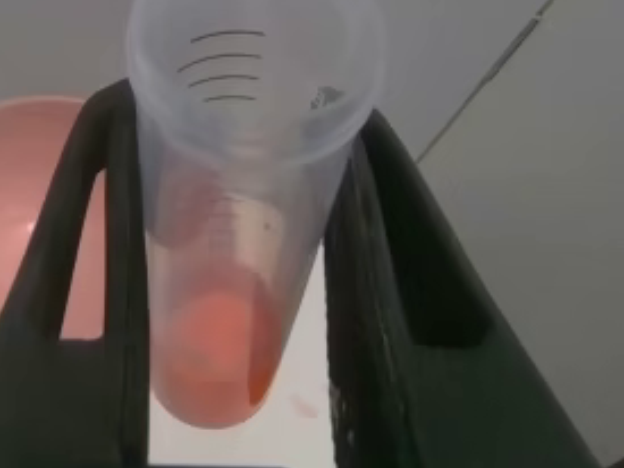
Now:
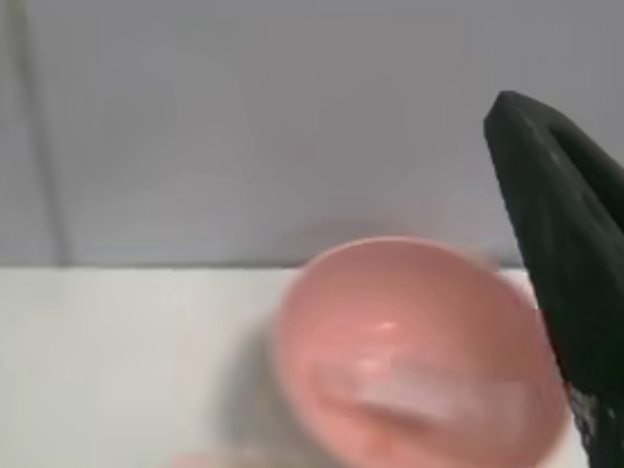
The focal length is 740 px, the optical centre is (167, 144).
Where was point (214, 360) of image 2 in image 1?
out of view
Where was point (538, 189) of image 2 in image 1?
on the gripper
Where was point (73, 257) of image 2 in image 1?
out of view
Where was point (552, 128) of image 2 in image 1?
on the gripper
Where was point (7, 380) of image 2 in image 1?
out of view
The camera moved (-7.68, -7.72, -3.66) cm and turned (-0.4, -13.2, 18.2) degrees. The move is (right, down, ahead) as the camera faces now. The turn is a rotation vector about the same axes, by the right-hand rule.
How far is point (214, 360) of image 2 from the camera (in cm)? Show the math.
Match in image 1: out of view, so can't triangulate
Depth by eye ~ 45.6 cm
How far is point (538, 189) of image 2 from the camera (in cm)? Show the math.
Match in image 1: it moves with the camera, so can't triangulate
Depth by eye ~ 10.3 cm
